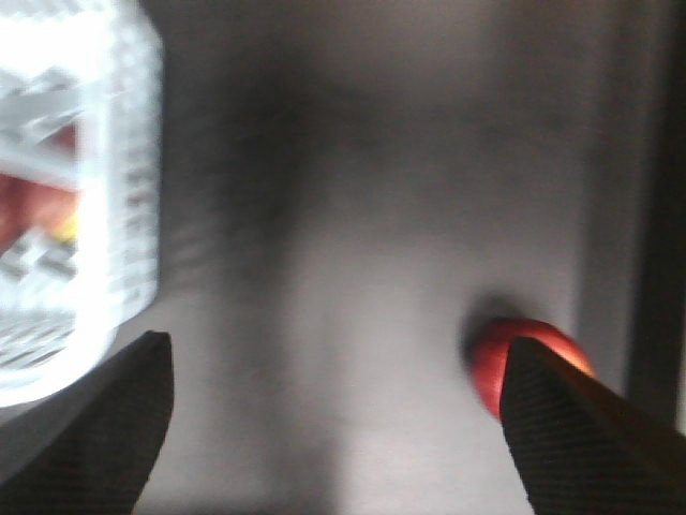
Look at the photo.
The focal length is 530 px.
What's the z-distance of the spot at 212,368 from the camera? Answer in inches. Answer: Its depth is about 16.9in.
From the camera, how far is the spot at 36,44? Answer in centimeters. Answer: The depth is 42.5cm.
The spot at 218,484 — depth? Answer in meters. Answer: The depth is 0.429m.
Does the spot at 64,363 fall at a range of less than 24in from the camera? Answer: yes
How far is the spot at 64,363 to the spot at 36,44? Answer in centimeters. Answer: Just about 28.3cm.
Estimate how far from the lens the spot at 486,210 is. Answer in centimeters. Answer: I'd say 43.5cm.
